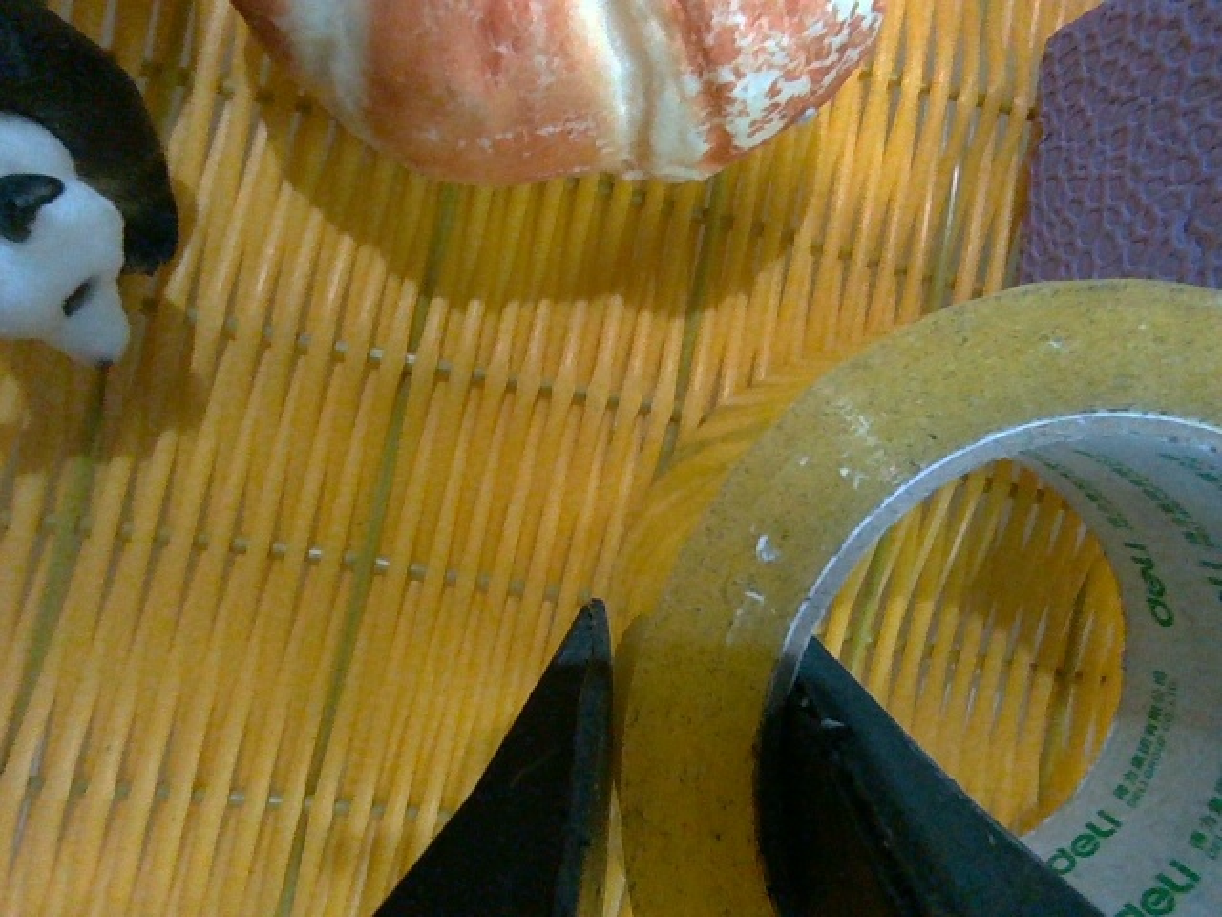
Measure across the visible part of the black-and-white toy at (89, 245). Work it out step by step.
Actual size ≈ 4.0 cm
Edges: (89, 41), (89, 363)
Apparent size = 363 - 41 = 322 px
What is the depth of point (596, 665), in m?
0.084
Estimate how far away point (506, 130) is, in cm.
9.4
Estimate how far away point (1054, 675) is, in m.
0.145
